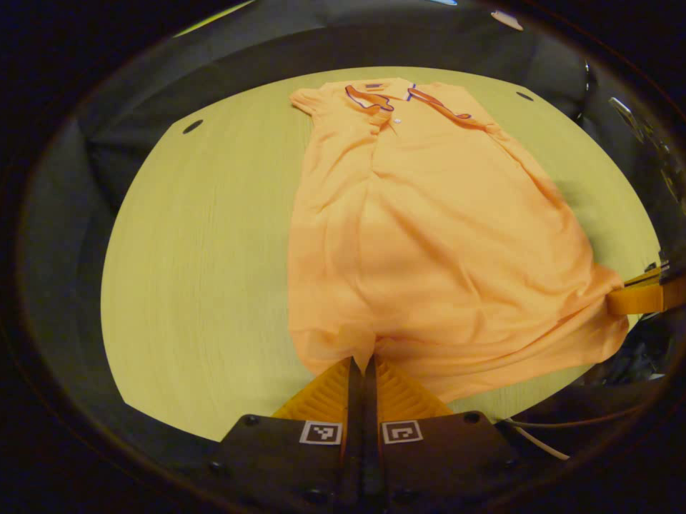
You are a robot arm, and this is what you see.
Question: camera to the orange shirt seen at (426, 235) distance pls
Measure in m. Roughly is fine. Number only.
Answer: 0.17

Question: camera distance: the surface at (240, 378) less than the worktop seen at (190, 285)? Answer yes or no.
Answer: yes

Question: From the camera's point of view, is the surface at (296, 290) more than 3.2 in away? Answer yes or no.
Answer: yes

